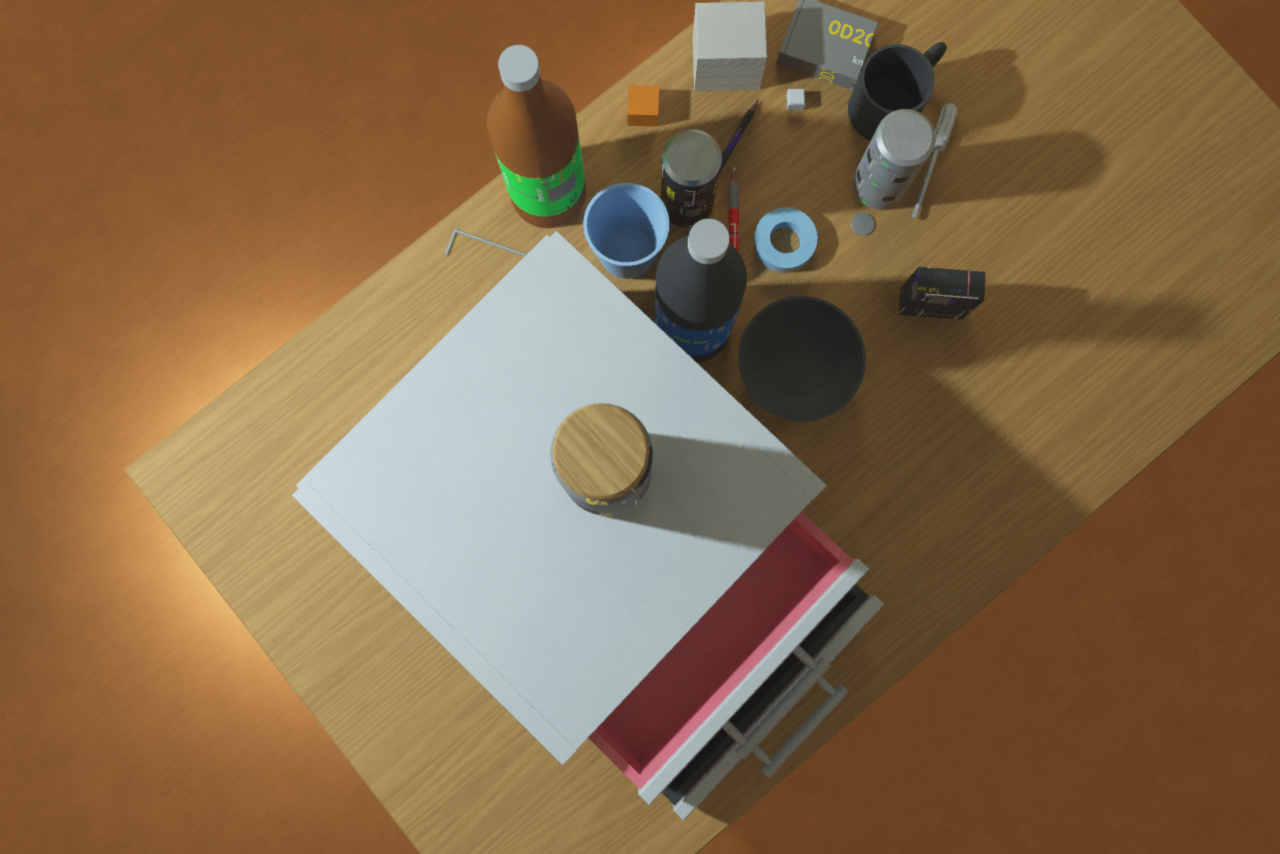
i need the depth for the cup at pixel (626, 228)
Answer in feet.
4.0 ft.

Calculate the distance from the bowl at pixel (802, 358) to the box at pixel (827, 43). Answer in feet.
1.0 ft.

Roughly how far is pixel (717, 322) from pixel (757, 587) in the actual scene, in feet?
0.8 ft.

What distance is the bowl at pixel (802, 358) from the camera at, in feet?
4.0 ft.

